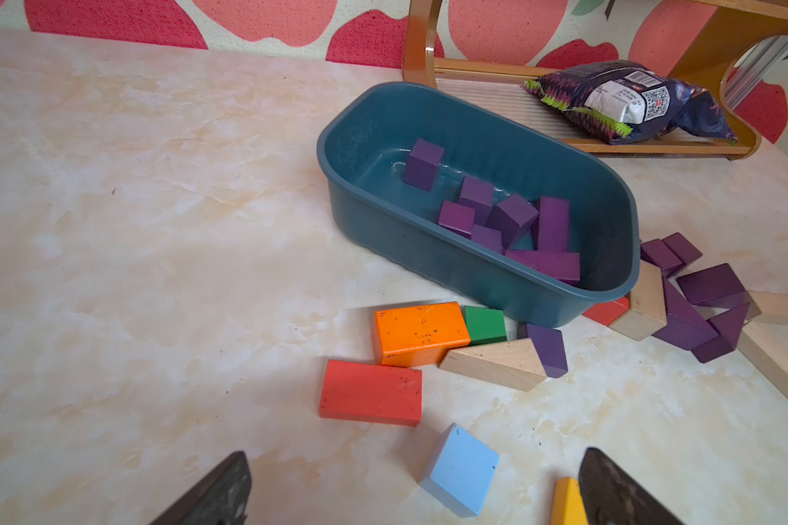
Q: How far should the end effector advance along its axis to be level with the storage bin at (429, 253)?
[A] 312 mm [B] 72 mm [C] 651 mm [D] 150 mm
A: [D]
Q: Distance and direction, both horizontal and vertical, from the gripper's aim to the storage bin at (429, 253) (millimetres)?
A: 13 mm right, 1 mm up
